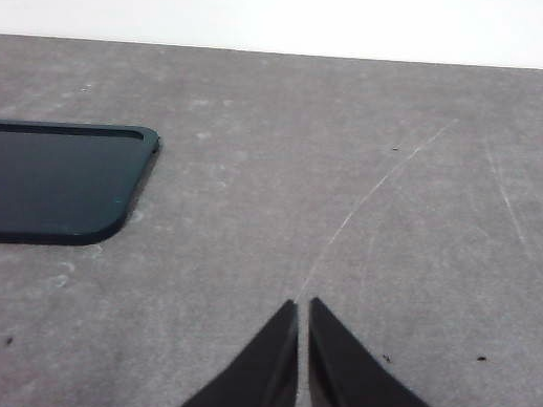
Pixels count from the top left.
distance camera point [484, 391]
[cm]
23.6 cm.
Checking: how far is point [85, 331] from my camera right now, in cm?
26.0 cm.
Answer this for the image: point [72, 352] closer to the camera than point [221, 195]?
Yes.
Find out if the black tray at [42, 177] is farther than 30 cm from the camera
Yes.
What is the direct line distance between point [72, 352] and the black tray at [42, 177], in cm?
17.5 cm.
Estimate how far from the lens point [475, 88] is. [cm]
61.7 cm.
